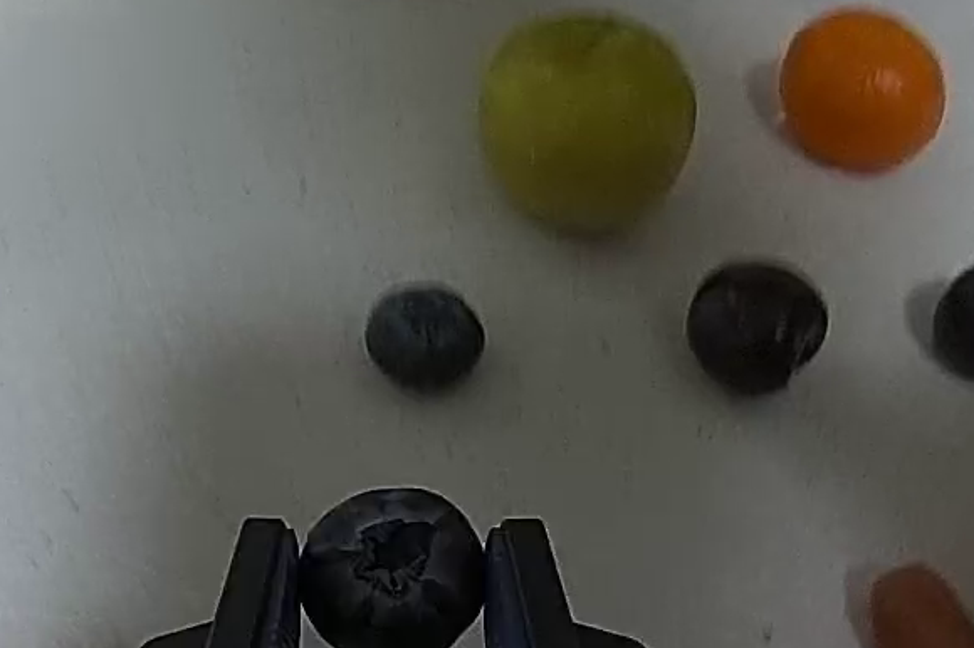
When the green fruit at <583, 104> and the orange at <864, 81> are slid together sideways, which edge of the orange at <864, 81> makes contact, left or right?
Left.
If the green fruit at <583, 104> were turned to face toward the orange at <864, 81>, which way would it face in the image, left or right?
Right.
